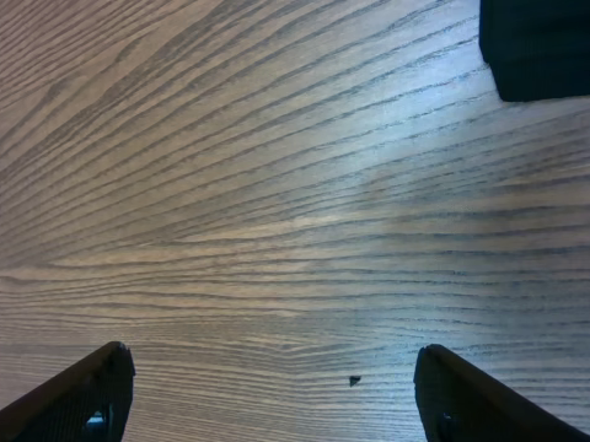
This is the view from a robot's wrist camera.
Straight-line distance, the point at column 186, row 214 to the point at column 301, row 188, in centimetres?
It comes to 7.9 cm.
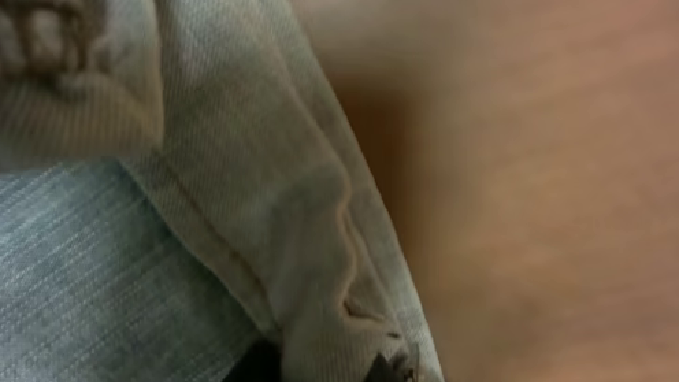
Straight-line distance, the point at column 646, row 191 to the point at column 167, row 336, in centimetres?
It comes to 11.3 cm.
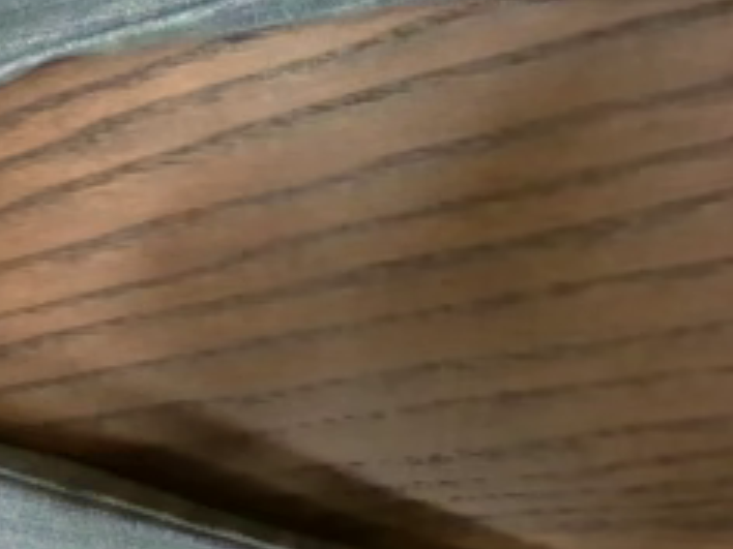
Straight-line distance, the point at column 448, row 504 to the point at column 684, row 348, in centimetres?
It comes to 4.9 cm.
